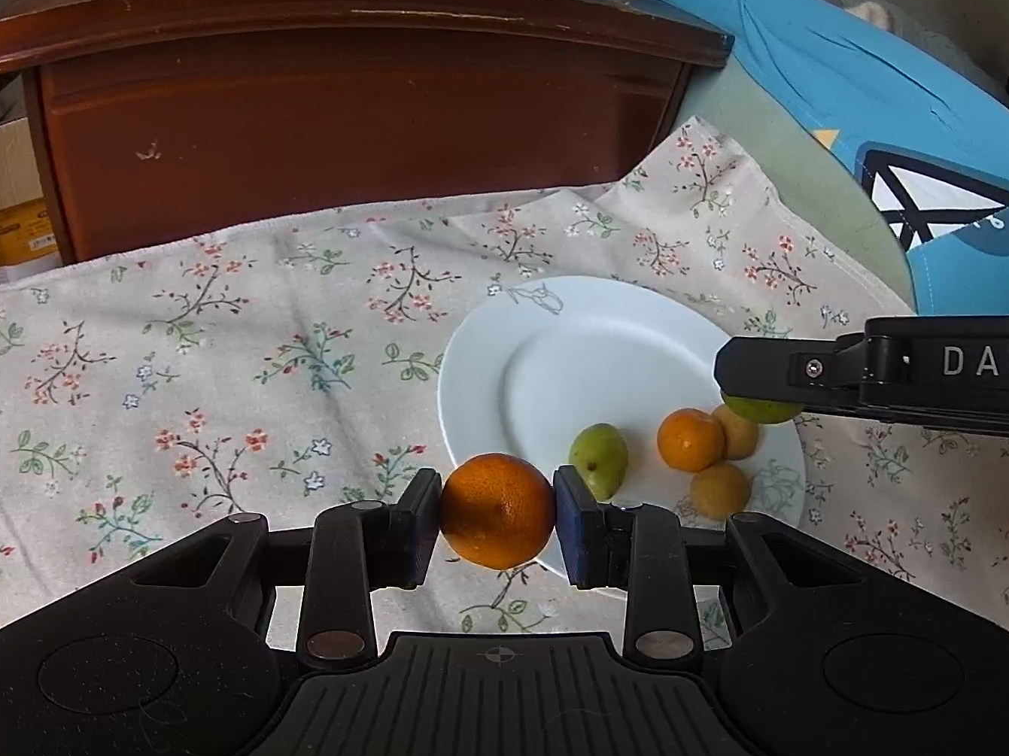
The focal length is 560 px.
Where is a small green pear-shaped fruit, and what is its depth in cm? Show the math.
Pixel: (598, 459)
Opposite edges: (582, 430), (622, 485)
Size in the image = √((622 - 582)² + (485 - 430)²) = 68 px
True size ≈ 3.0 cm
Depth = focal length × true size / size in the image = 560 × 3.0 / 68 = 24.7 cm
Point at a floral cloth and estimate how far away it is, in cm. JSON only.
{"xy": [199, 368], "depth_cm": 25.4}
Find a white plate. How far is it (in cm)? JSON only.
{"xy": [605, 353], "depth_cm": 32.1}
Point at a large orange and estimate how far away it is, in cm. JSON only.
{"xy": [496, 512], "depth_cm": 13.5}
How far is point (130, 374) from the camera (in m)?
0.24
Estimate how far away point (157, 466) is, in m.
0.21
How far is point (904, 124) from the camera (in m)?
0.26
